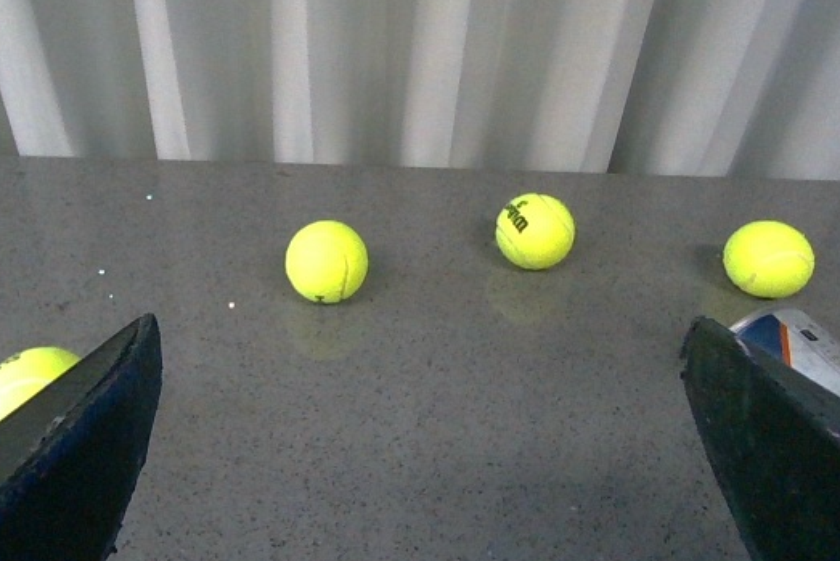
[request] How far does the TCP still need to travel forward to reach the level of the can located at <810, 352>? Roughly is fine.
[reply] Approximately 23 cm.
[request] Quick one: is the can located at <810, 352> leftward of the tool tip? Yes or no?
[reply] no
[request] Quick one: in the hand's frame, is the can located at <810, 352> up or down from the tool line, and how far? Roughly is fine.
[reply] Down: 21 cm.
